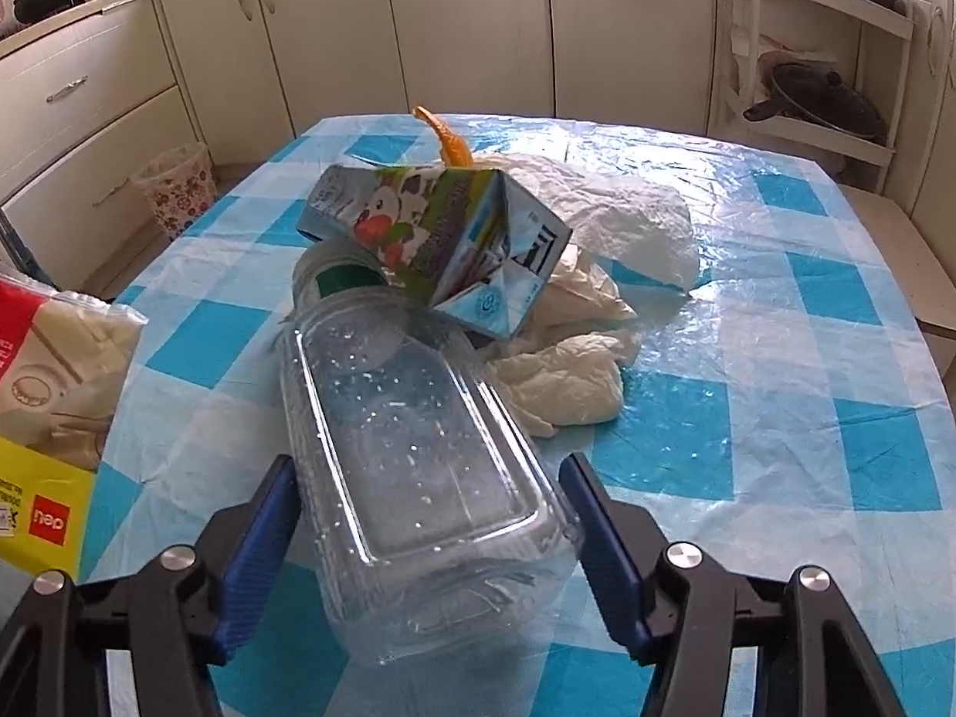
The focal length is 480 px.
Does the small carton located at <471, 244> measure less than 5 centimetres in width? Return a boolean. True
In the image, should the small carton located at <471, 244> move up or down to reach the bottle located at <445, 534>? down
